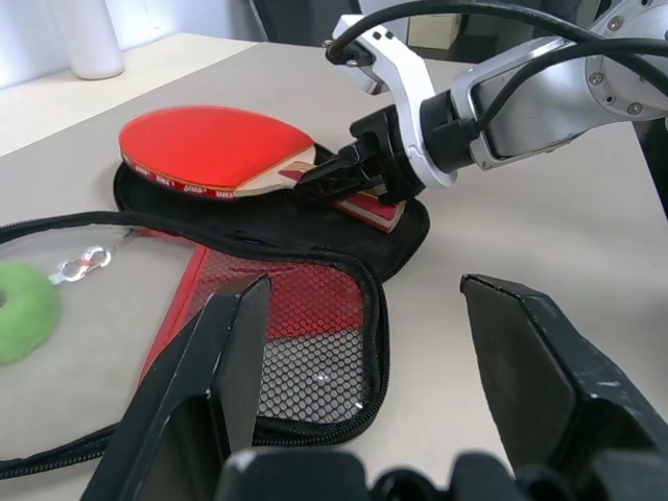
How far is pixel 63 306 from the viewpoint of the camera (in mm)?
258

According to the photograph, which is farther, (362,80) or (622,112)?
(362,80)

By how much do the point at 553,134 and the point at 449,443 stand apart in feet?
0.556

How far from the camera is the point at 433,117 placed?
0.817 feet

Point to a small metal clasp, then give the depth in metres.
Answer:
[77, 266], 0.286 metres

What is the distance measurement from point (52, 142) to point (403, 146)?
406 mm

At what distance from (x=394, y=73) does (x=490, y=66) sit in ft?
0.188

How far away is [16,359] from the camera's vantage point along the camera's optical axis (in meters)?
0.229

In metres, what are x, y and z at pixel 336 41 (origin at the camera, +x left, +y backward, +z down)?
(-0.002, -0.234, -0.123)

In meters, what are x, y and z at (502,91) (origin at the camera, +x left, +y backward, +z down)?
(-0.090, -0.215, -0.086)

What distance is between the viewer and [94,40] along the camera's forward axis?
2.060ft

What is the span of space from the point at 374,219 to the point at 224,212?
11.9 cm

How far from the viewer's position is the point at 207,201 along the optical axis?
1.107 ft

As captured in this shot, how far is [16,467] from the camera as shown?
0.174 metres

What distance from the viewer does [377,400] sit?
0.195 metres

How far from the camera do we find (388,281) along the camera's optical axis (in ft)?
0.903

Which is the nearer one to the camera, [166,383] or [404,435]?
[166,383]

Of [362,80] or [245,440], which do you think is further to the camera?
[362,80]
